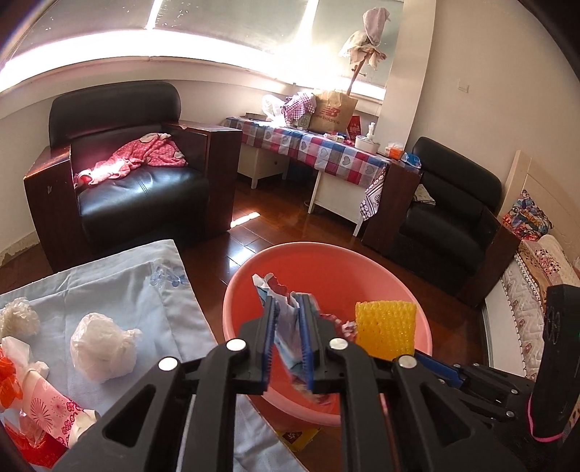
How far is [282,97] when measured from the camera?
1.872 meters

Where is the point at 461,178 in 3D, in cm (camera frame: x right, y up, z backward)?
(122.8, 48.0, -117.6)

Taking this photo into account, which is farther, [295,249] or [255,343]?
[295,249]

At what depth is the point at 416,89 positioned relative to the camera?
1182 mm

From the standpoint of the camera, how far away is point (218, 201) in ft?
3.229

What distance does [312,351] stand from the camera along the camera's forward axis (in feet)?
0.247

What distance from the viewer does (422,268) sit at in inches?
44.55

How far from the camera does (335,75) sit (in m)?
1.569

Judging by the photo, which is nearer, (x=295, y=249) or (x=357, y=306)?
(x=357, y=306)

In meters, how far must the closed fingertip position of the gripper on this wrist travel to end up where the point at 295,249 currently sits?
0.155

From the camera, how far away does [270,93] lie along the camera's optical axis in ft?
5.670

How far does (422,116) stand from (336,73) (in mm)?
864

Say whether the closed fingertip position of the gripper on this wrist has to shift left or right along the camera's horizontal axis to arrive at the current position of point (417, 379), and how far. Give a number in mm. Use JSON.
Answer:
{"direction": "right", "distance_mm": 43}

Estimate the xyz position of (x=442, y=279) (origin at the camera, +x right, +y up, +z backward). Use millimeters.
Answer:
(905, -191, -1074)

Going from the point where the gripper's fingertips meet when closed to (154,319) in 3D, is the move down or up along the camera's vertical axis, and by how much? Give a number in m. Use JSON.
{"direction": "down", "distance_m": 0.036}

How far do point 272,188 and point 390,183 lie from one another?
0.988 m

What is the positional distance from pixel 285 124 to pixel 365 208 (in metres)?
0.891

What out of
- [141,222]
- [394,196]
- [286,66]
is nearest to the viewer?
[141,222]

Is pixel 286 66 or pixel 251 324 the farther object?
pixel 286 66

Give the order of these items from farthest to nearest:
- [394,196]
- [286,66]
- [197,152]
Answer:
[286,66], [394,196], [197,152]

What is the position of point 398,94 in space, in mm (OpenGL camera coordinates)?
(860, 1181, -1281)

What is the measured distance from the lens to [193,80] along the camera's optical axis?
109.1 cm

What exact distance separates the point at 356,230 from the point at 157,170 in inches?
46.18

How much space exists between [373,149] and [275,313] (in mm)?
1471

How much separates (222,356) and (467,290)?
1.461 meters

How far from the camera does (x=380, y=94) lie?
1.429 m

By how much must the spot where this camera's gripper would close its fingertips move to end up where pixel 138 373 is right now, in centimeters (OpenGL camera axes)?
(-13.2, -7.7, -0.9)
